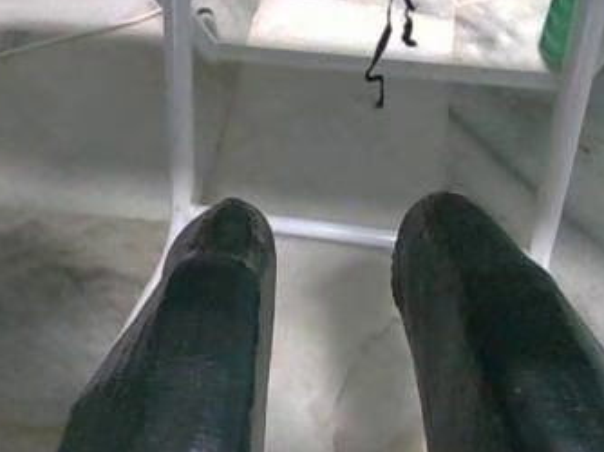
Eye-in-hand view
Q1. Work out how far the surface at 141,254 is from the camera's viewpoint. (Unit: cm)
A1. 89.5 cm

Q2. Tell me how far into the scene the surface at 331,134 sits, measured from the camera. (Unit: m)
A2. 0.965 m

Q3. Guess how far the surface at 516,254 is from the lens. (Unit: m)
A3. 0.082 m

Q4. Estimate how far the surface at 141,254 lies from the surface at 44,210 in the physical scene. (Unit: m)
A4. 0.153 m

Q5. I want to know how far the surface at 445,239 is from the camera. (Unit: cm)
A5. 8.8 cm

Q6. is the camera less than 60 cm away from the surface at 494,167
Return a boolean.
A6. false

